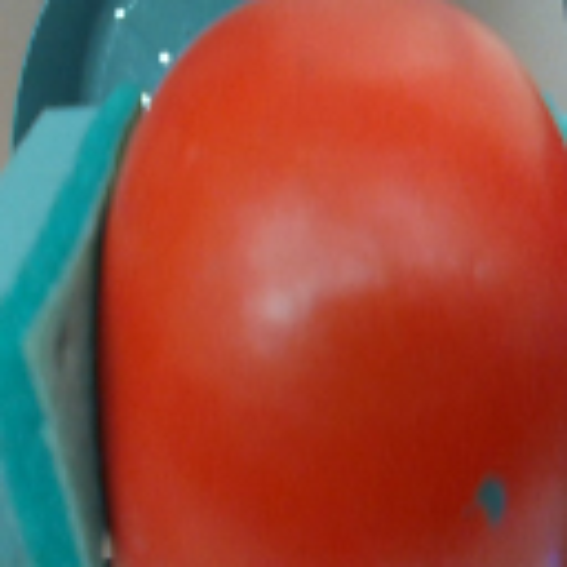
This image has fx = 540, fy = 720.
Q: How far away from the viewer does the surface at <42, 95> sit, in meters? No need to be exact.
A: From where the picture was taken, the surface at <42, 95> is about 0.18 meters away.
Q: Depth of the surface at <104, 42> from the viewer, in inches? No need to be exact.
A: From the lens, the surface at <104, 42> is about 7 inches away.
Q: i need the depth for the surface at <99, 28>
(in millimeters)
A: The depth of the surface at <99, 28> is 181 millimeters.
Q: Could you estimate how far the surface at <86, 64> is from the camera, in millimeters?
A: Measured from the camera, the surface at <86, 64> is 183 millimeters away.
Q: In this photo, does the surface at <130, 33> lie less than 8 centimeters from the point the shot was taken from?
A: No.
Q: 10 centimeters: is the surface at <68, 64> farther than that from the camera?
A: Yes.
